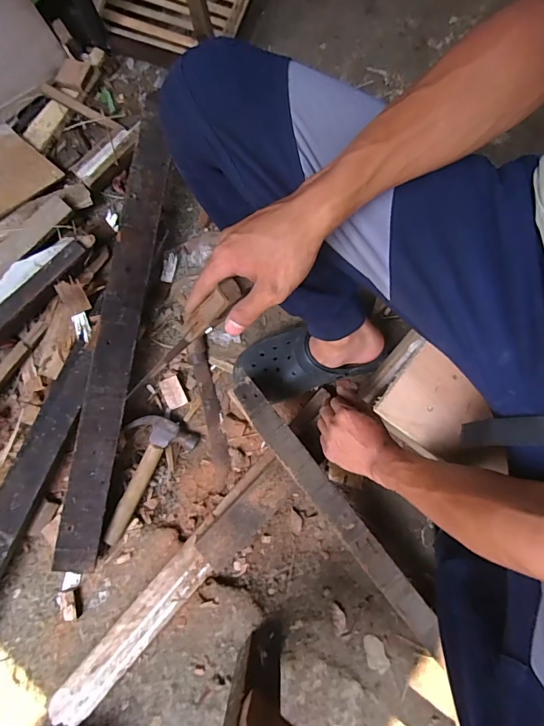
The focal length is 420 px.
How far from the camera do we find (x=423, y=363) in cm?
52.2

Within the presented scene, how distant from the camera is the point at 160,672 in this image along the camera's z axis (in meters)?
0.697

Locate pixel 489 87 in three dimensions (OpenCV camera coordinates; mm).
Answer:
(164, -210, 304)

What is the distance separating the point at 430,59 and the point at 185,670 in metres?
1.286

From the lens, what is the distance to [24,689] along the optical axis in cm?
70.0

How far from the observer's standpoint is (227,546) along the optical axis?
661mm

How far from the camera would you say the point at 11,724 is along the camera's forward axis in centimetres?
69.5

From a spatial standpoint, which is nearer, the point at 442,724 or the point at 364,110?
the point at 364,110

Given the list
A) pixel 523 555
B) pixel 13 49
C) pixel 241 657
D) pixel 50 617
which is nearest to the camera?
pixel 523 555

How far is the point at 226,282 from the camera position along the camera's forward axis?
349 mm

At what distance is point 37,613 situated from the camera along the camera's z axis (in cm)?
71.9

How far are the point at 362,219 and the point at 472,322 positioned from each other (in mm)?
136

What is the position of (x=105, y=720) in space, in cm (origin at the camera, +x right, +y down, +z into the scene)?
(-25.5, 54.6, 68.2)

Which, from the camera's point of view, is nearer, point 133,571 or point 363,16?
point 133,571

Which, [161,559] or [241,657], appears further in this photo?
[161,559]

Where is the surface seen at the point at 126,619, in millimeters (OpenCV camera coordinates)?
(-224, 392, 677)

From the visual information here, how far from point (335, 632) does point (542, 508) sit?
0.523 m

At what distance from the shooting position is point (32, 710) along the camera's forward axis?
69.2cm

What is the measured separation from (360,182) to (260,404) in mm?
373

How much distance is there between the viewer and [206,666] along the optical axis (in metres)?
0.696

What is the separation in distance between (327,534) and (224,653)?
246mm

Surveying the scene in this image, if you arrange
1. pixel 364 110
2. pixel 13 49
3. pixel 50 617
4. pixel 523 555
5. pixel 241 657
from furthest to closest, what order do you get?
pixel 13 49, pixel 50 617, pixel 241 657, pixel 364 110, pixel 523 555

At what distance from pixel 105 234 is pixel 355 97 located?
0.621 meters
